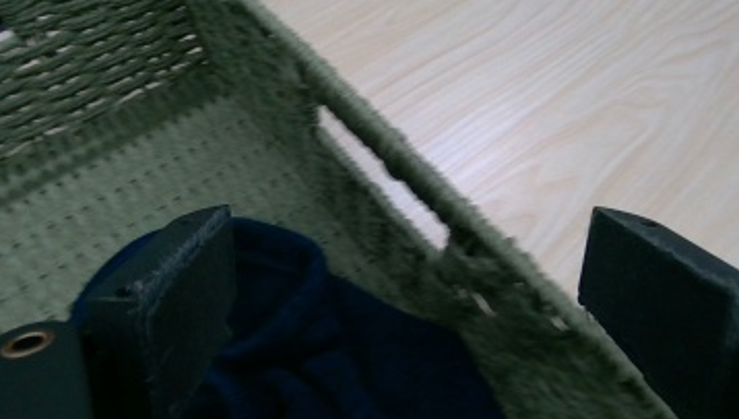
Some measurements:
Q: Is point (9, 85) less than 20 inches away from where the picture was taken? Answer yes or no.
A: yes
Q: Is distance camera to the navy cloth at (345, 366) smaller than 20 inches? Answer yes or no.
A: yes
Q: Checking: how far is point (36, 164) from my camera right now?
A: Its depth is about 11 inches.
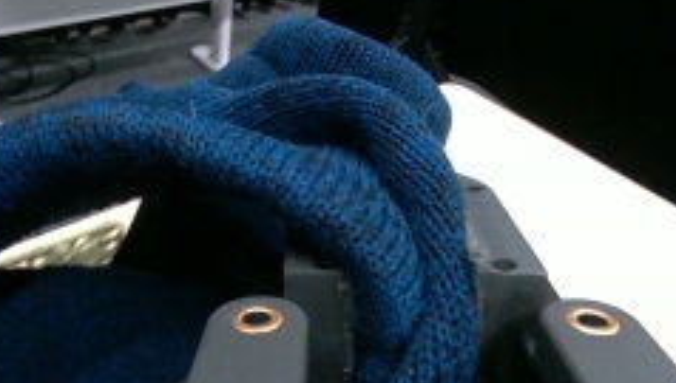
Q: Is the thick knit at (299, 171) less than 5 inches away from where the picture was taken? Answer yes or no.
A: yes
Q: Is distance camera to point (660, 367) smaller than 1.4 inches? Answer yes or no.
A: no
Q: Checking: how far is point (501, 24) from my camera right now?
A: Its depth is about 68 inches.
